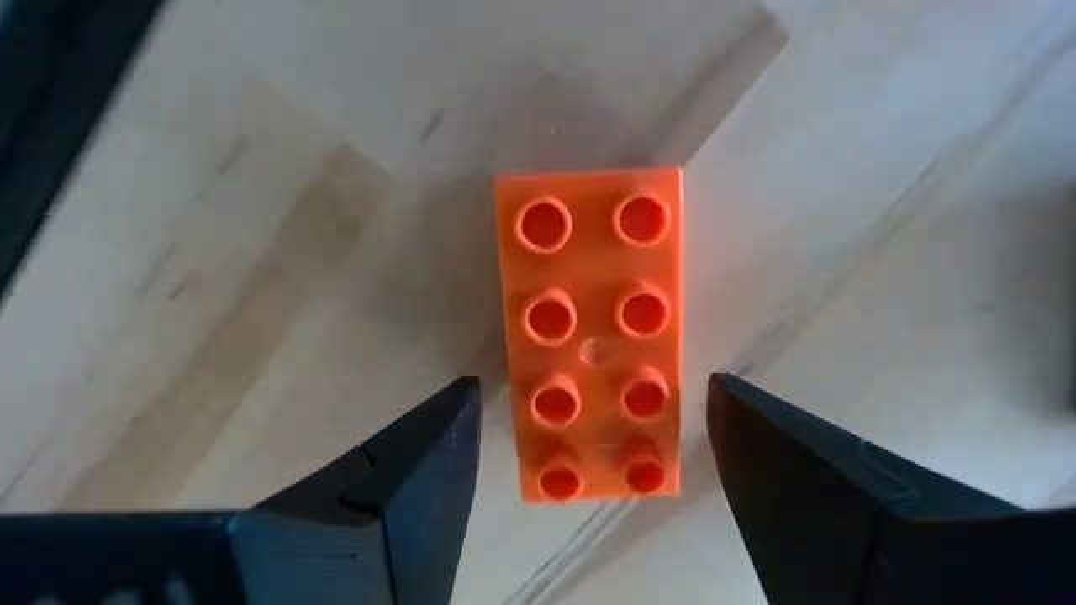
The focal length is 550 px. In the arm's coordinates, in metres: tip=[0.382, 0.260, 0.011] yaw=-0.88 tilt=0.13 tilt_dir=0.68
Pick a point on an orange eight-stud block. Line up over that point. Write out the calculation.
Orange eight-stud block: at (589, 330)
Spot straight below the gripper: (602, 397)
Gap right in the picture: about -0.003 m
Gap up in the picture: about 0.017 m
Picture right, in the arm's axes = (cos(yaw), sin(yaw)) = (cos(-0.88), sin(-0.88)) = (0.637, -0.771)
Picture up, in the arm's axes = (-sin(yaw), cos(yaw)) = (0.771, 0.637)
Move = gap right * picture right + gap up * picture up = -0.003 * (0.637, -0.771) + 0.017 * (0.771, 0.637) = (0.011, 0.013) m
Goal = tip + move = (0.382, 0.260) + (0.011, 0.013) = (0.393, 0.273) m
Distance to move = sqrt(0.011^2 + 0.013^2) = 0.017 m
Lined up before moving (within 0.02 m)? 0.017 < 0.02, so yes
